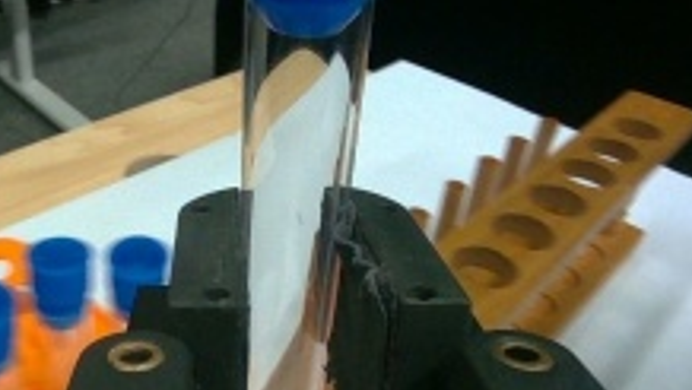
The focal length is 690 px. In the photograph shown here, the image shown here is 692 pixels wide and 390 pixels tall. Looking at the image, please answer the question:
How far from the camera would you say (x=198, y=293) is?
0.076 meters

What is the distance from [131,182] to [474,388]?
1.166ft

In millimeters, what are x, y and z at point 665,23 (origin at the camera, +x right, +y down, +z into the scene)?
(389, -213, 952)

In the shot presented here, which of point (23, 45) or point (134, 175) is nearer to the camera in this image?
point (134, 175)

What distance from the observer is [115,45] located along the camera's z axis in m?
2.054

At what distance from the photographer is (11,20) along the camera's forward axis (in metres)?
1.611

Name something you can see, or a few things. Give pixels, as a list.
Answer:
- clear test tube (296, 239)

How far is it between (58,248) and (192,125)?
351 millimetres

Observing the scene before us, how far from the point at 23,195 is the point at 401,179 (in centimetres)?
23.6

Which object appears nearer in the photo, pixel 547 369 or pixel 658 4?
pixel 547 369

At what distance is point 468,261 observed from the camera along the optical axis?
25.0 centimetres

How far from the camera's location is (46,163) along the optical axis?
0.433 metres

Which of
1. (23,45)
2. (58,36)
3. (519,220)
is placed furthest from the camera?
(58,36)

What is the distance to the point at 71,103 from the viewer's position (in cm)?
173.0

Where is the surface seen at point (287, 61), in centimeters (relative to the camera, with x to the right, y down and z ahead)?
(-0.6, -1.3, 6.8)

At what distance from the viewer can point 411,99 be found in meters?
0.542

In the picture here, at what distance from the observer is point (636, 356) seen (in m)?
0.346

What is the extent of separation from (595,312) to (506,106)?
8.98 inches
